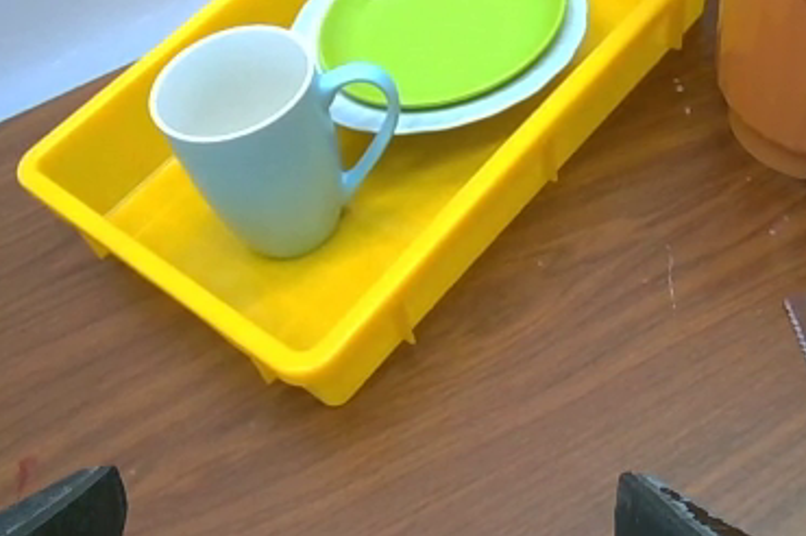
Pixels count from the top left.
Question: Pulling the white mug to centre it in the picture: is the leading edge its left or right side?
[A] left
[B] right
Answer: [B]

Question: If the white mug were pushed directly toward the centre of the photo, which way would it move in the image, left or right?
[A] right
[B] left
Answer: [A]

